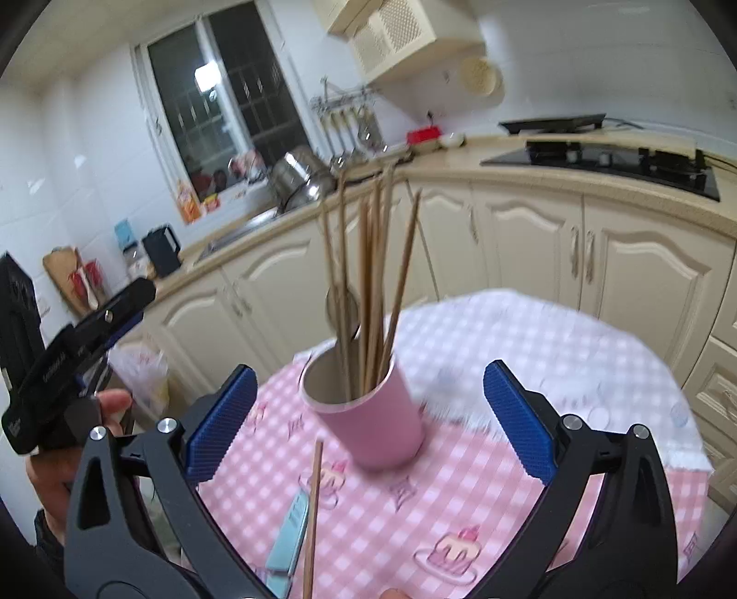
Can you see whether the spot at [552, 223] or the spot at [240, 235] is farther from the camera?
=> spot at [240, 235]
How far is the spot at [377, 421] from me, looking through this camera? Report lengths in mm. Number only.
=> 193
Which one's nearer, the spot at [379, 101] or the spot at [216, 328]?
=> spot at [216, 328]
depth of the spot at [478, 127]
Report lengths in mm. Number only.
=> 1300
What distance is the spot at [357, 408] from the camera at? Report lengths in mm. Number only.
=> 180
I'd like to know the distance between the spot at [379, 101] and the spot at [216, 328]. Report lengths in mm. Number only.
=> 1599
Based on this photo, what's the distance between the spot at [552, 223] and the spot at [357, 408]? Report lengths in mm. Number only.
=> 695
